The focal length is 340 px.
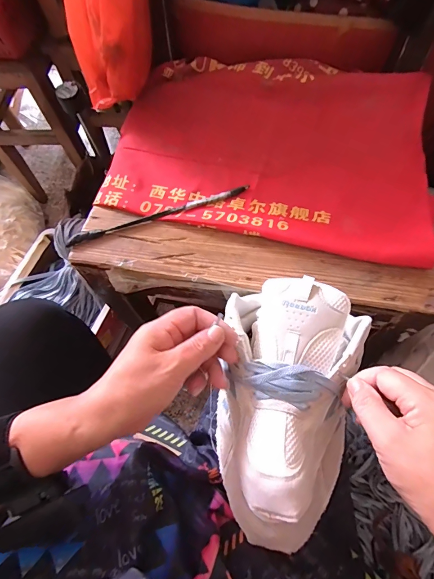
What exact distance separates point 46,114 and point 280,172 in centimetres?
58.3

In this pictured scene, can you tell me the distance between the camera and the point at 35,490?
26.1 centimetres

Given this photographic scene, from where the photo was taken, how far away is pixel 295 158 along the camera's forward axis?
0.451 metres

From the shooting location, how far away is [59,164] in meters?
1.102

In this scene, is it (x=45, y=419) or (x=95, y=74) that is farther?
(x=95, y=74)

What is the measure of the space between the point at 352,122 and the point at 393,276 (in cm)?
22.9

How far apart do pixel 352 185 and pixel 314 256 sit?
0.391ft

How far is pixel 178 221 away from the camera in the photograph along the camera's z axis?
1.374 feet

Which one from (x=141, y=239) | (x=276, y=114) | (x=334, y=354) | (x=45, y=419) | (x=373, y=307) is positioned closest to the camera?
(x=45, y=419)

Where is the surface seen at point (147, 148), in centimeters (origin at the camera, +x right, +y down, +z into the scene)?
(-9.8, -19.8, 47.3)

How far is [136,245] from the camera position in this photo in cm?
41.3

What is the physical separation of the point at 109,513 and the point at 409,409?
0.270 metres

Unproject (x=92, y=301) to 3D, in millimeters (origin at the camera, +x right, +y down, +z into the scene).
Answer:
(-270, 26, 741)

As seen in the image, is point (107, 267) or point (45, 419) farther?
point (107, 267)

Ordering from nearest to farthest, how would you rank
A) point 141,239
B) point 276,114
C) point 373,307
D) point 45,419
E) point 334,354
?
point 45,419
point 334,354
point 373,307
point 141,239
point 276,114

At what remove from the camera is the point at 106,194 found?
17.43 inches

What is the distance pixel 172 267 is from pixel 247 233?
0.319 feet

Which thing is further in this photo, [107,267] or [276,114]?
[276,114]

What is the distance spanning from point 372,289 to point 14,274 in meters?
0.722

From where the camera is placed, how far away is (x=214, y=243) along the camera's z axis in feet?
1.340

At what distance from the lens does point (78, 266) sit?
1.368ft

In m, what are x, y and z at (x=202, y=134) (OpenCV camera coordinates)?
(-0.020, -0.220, 0.477)

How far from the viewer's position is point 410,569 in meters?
0.582
